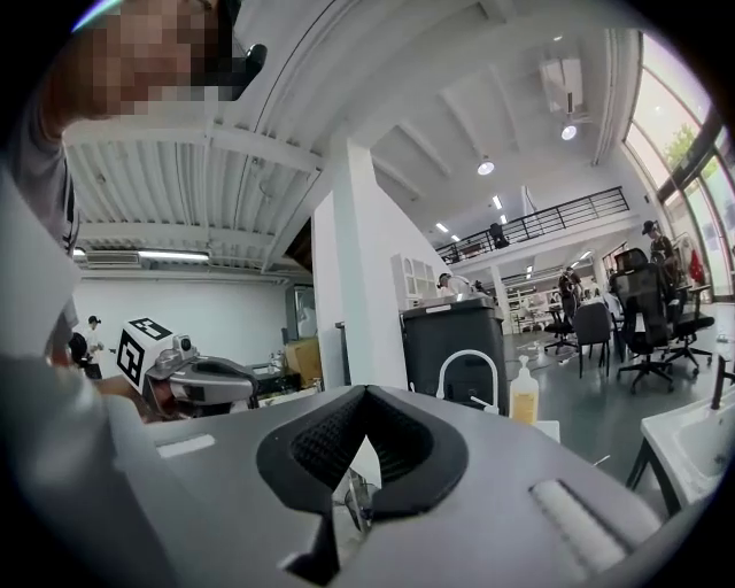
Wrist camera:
What's farther from the viewpoint: pixel (216,332) or pixel (449,262)?

pixel (449,262)

What's farther from the viewpoint: pixel (477,191) or pixel (226,207)?

pixel (477,191)

What's farther from the viewpoint: pixel (350,267) or pixel (230,402)?

pixel (350,267)

From where this photo was taken, how far away is pixel (405,341)?

roughly 1.05 m

Next, the distance between pixel (230,402) and pixel (449,262).

roughly 7.09 m

Length of the straight line joining pixel (216,332) and pixel (477,191)?

roughly 8.26 m

How much is the distance from pixel (405,341) to pixel (226,207)?

roughly 2.66 m

